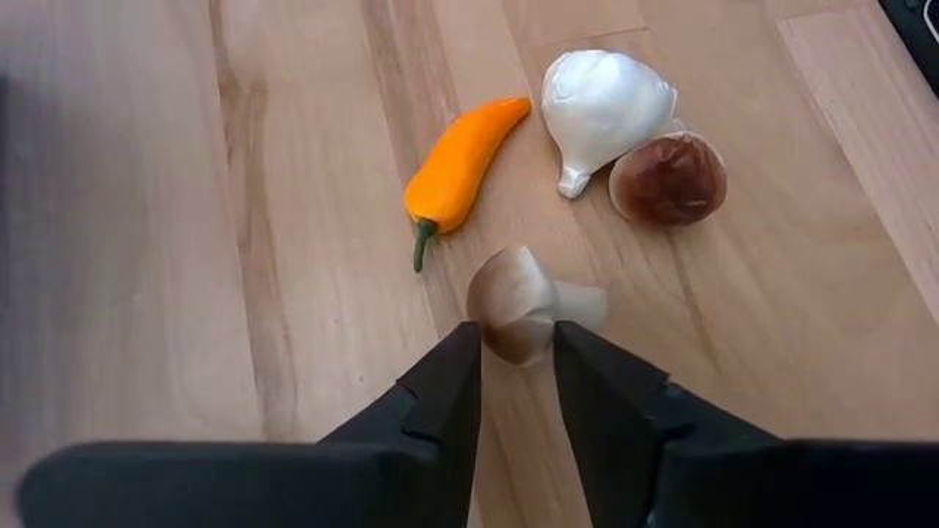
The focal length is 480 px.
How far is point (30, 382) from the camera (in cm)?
11.4
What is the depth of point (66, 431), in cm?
11.1
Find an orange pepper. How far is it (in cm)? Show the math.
Position in the image: (458, 154)
Edges: (428, 154), (479, 190)
Span in the image = √((479 - 428)² + (190 - 154)²) = 62 px
Actual span ≈ 1.7 cm
Distance from the camera = focal length · actual span / span in the image = 480 · 1.7 / 62 = 13.2 cm
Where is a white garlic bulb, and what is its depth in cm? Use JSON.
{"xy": [602, 100], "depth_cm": 11.6}
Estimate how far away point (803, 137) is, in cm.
15.1
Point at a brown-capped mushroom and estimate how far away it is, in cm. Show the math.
Position in the image: (668, 178)
Edges: (648, 142), (688, 224)
Span in the image = √((688 - 648)² + (224 - 142)²) = 91 px
Actual span ≈ 2.4 cm
Distance from the camera = focal length · actual span / span in the image = 480 · 2.4 / 91 = 12.7 cm
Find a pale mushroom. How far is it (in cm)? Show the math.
Position in the image: (517, 302)
Edges: (505, 360), (552, 278)
Span in the image = √((552 - 505)² + (360 - 278)²) = 95 px
Actual span ≈ 2.3 cm
Distance from the camera = focal length · actual span / span in the image = 480 · 2.3 / 95 = 11.6 cm
